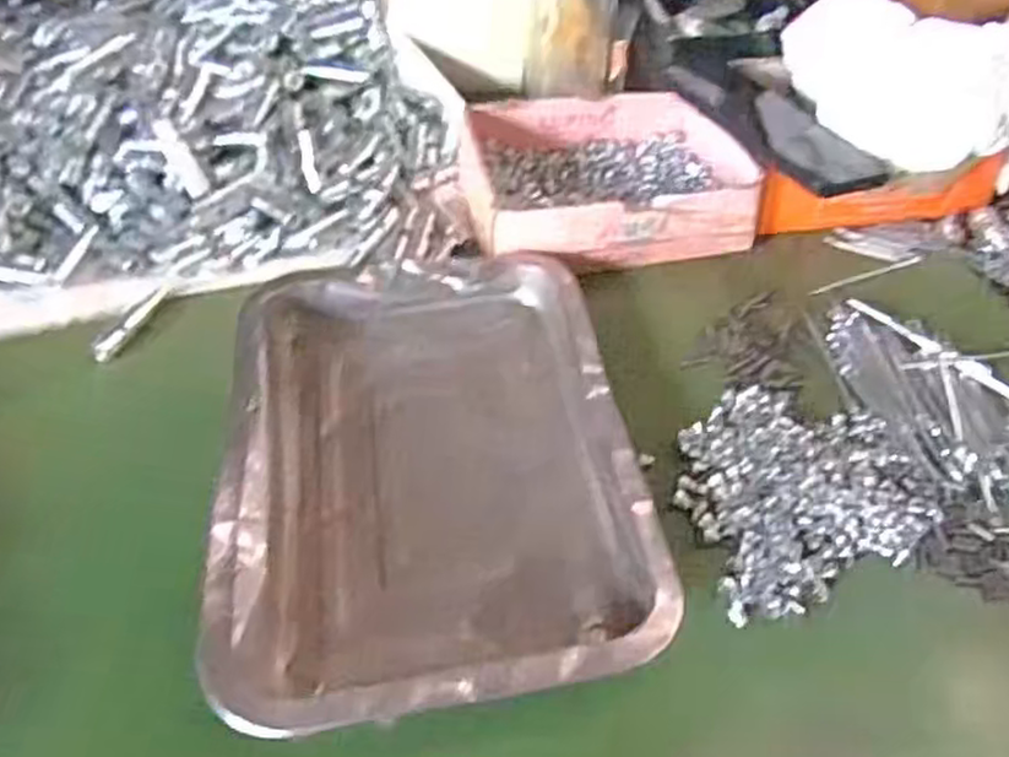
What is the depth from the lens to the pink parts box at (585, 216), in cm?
57.1
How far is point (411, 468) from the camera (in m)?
0.395
